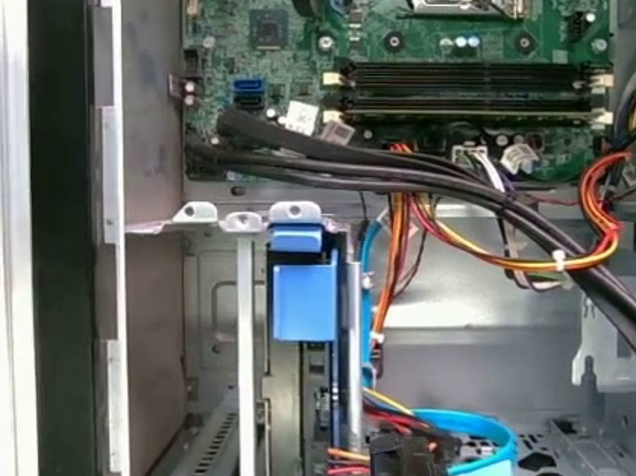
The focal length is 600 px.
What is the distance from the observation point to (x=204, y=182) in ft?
1.173

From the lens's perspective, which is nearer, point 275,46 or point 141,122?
point 141,122

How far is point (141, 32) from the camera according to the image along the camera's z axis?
0.289m

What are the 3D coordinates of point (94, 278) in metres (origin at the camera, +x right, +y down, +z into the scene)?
(-0.072, 0.013, 0.200)

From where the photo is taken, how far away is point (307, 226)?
210 mm

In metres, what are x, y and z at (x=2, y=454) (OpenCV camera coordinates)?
(-0.194, 0.133, 0.386)

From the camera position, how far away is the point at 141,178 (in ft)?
0.942

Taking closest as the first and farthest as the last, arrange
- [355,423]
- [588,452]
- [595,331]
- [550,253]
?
1. [355,423]
2. [550,253]
3. [595,331]
4. [588,452]

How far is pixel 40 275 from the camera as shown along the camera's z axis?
196 mm

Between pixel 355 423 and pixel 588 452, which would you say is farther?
pixel 588 452

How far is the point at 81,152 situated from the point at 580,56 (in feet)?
0.909

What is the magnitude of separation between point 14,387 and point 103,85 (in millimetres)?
260

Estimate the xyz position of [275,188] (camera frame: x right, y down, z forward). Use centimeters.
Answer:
(-2.5, -2.9, 35.8)

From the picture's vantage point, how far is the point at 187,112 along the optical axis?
0.347m

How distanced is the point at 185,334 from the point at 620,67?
305mm

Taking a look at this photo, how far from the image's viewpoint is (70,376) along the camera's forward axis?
0.198 metres

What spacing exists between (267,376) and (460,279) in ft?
0.596

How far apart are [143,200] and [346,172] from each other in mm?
97

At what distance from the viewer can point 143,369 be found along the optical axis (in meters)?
0.288

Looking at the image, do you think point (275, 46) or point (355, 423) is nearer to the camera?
point (355, 423)

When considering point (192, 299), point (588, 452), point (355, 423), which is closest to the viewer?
point (355, 423)

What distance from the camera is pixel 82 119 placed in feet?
0.632

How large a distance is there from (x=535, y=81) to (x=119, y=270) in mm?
248
